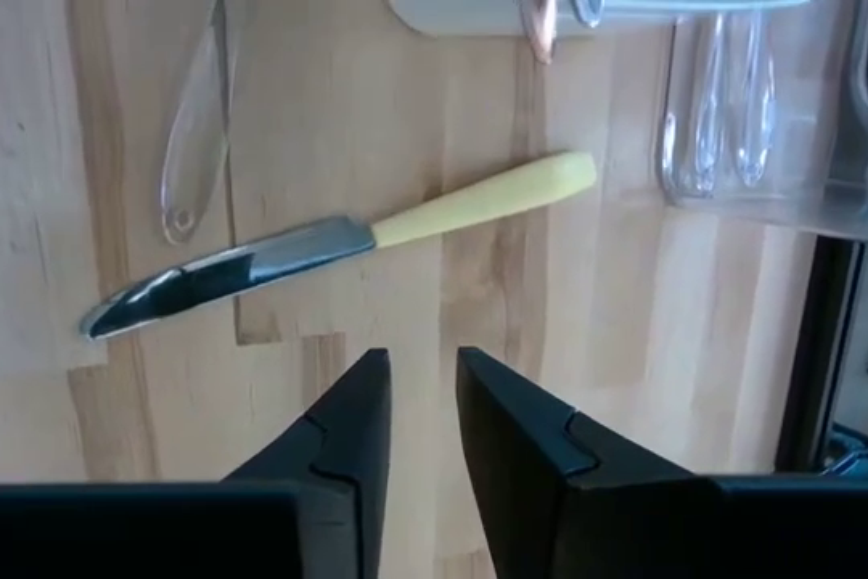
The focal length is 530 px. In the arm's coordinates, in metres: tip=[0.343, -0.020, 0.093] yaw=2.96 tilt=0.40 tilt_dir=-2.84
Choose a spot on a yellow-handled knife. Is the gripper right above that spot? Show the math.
Yellow-handled knife: pixel (352, 242)
Where the gripper would land: (317, 287)
Offset right in the image ≈ 0.014 m
Offset up in the image ≈ 0.018 m
Image right, in the arm's axes = (cos(yaw), sin(yaw)) = (cos(2.96), sin(2.96)) = (-0.984, 0.181)
Image up, in the arm's axes = (-sin(yaw), cos(yaw)) = (-0.181, -0.984)
Move = offset right × image right + offset up × image up = 0.014 × (-0.984, 0.181) + 0.018 × (-0.181, -0.984) = (-0.017, -0.015) m
New position = tip + move = (0.343, -0.020) + (-0.017, -0.015) = (0.326, -0.035) m
Length of the move = √((-0.017)² + (-0.015)²) = 0.023 m
Lined up (within 0.02 m)? 0.023 ≥ 0.02, so no
